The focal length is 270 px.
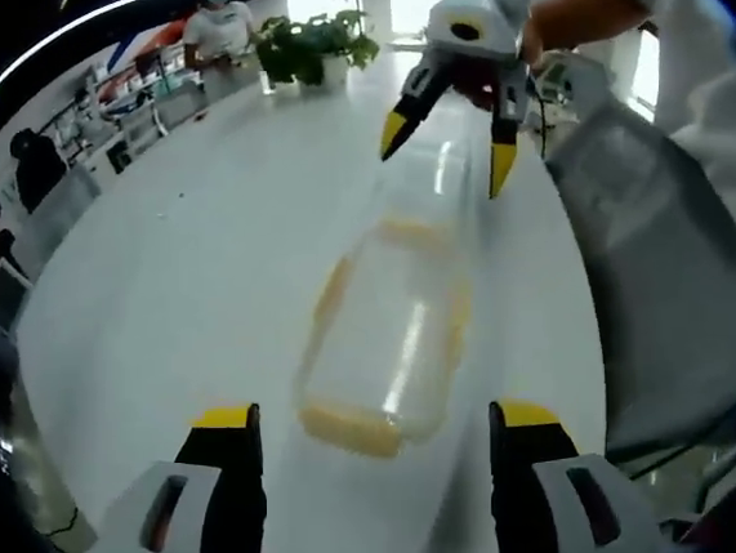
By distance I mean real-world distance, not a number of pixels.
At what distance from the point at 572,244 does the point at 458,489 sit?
27.8 centimetres

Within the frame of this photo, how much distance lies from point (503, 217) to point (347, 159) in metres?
0.233

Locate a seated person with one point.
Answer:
(223, 27)

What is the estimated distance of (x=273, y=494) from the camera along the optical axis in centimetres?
13.2

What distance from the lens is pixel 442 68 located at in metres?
0.185

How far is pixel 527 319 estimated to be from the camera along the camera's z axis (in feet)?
0.659

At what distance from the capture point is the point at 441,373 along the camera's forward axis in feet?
0.597

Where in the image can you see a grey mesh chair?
(654, 264)

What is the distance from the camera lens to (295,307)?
225 millimetres

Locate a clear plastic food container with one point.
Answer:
(388, 329)

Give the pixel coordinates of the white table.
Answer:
(190, 291)

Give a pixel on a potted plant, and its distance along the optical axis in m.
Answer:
(319, 45), 0.537 m

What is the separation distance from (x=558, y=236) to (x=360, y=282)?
0.764 ft

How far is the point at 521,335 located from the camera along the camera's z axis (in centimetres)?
19.3

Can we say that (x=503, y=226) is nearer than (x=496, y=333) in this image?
No

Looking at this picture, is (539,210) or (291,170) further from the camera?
(291,170)

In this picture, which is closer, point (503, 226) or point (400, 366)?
point (400, 366)

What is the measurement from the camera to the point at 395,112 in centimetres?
21.6

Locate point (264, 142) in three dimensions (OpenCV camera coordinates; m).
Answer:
(-0.201, -0.259, 0.459)

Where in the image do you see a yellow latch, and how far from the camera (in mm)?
(351, 431), 161 mm

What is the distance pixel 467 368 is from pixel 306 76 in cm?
81.3

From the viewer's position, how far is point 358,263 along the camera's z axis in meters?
0.249

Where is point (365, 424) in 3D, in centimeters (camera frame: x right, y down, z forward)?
(-0.2, 9.8, 16.3)
